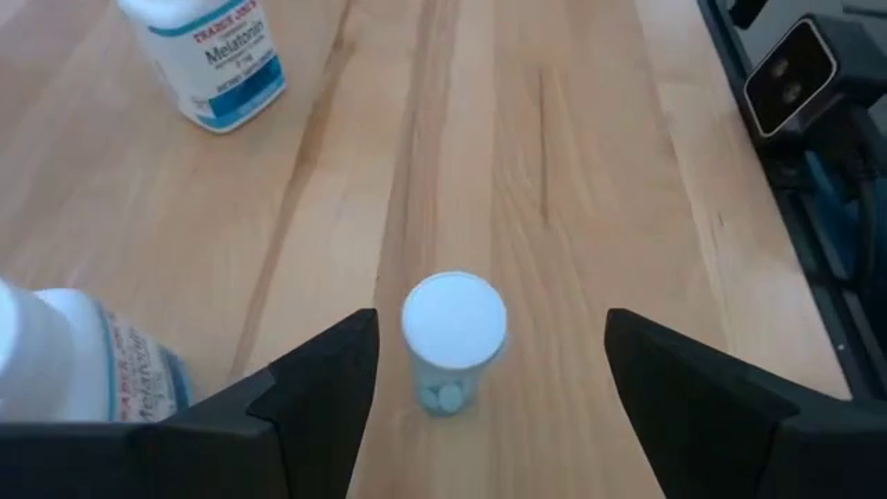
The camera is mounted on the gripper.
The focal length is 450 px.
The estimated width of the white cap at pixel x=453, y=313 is 1.0 inches.
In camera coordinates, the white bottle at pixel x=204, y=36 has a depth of 7.0 inches.
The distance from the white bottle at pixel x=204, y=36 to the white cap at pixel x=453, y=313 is 6.2 inches.
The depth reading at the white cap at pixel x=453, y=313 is 4.3 inches.
